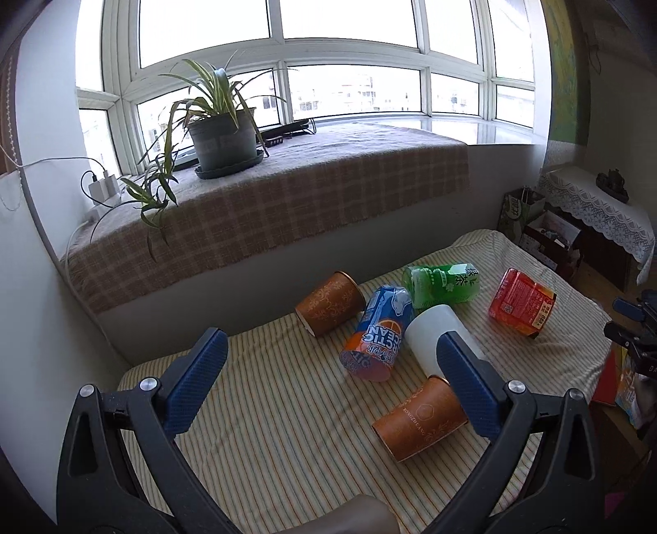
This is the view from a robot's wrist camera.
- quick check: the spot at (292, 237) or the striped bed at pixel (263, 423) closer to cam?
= striped bed at pixel (263, 423)
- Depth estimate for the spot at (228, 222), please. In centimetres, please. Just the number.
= 38.2
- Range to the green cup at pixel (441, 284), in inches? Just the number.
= 13.5
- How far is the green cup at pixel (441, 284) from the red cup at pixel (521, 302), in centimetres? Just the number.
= 12.6
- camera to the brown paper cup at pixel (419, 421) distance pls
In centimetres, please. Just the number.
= 18.8
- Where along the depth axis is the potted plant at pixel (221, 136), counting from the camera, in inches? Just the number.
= 15.3
